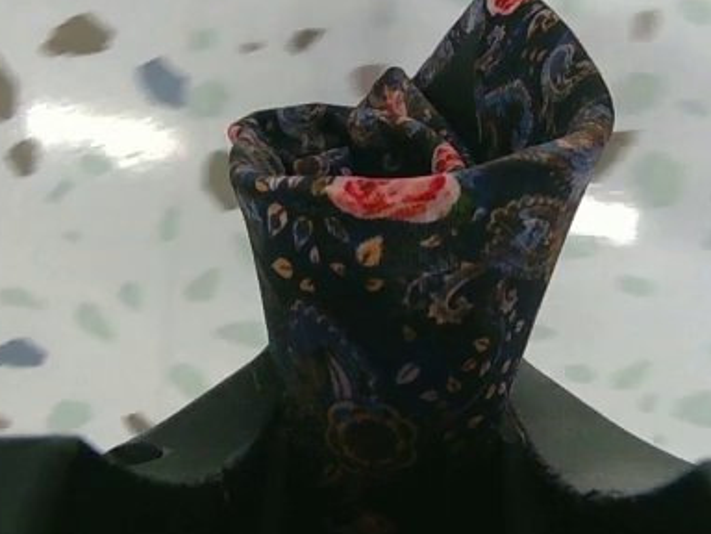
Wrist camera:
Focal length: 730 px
Operator: Distance of the spot at pixel (354, 273) from the lens (centimeters)?
Robot: 7.6
Operator: The spot at pixel (317, 71) or the spot at pixel (95, 520), farther from camera?
Robot: spot at pixel (317, 71)
Operator: Which is nearer to the camera, would you say: the spot at pixel (41, 102) or the spot at pixel (367, 152)?
Robot: spot at pixel (367, 152)
Operator: How far is the spot at pixel (154, 190) from me, looking through this camera (centimeters)?
Robot: 22.2
Operator: Estimate the distance from the camera to the spot at pixel (441, 471). I need it in centimeters.
Robot: 9.1
